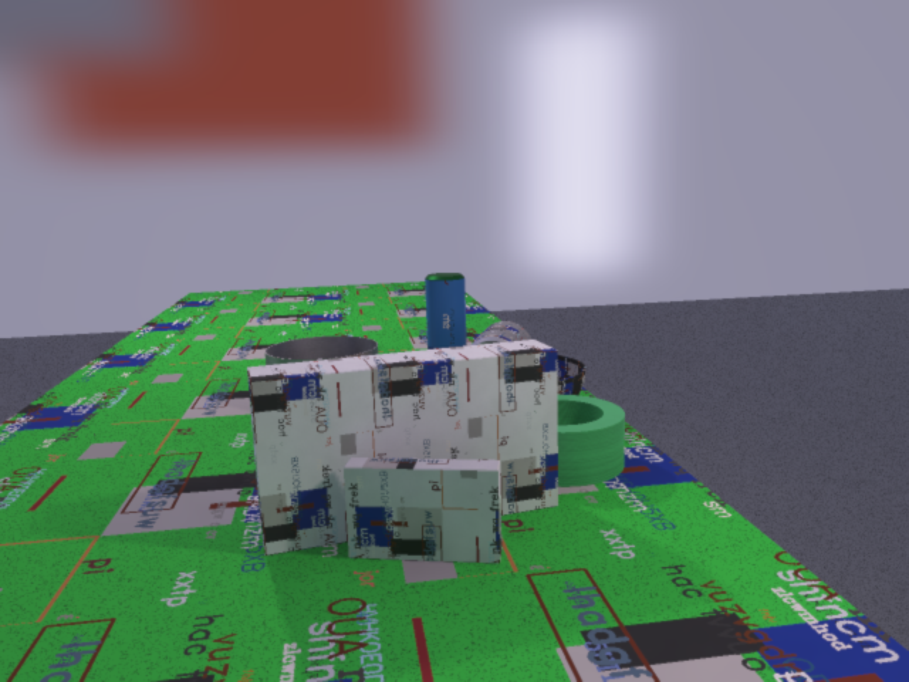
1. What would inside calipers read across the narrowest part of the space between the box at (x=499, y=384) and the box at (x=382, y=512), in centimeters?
0.8
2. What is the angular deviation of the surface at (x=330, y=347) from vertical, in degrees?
0
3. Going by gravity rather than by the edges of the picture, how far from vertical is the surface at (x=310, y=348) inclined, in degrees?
0
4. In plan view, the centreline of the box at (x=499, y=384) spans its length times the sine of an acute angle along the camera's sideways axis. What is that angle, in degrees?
73
